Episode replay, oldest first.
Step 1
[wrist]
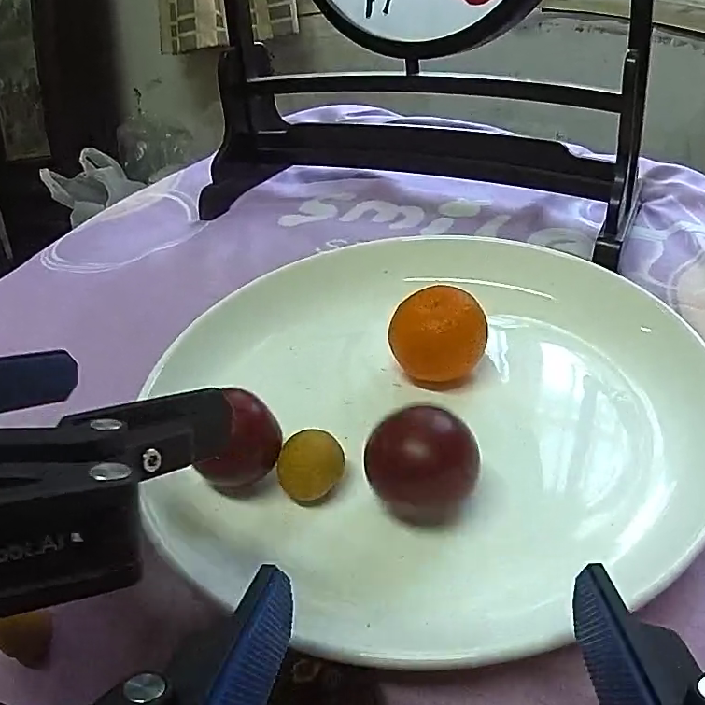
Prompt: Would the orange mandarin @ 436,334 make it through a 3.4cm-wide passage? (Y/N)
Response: N

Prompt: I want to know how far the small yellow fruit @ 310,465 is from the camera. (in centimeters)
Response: Around 21.3cm

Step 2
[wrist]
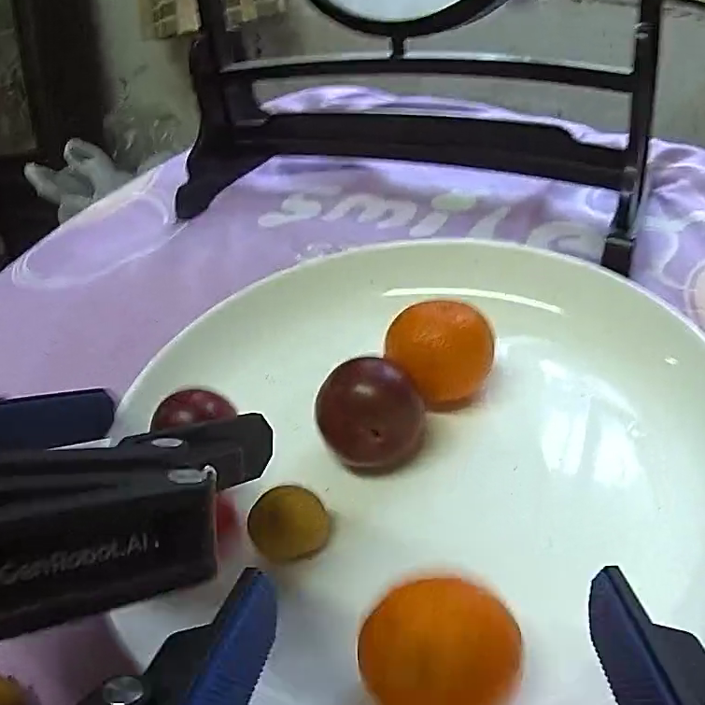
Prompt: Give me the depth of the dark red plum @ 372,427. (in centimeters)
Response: Around 20.4cm

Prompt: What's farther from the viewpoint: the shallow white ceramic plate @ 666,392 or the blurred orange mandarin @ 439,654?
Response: The shallow white ceramic plate

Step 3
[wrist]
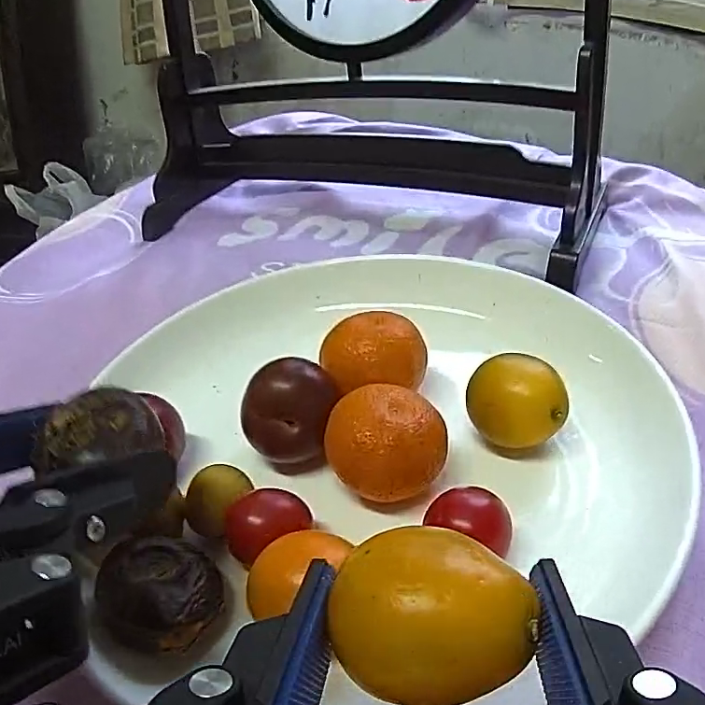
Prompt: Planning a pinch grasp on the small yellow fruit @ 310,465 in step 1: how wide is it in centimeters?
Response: Around 2.6cm

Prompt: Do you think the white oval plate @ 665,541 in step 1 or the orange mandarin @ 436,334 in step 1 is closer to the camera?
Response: The white oval plate

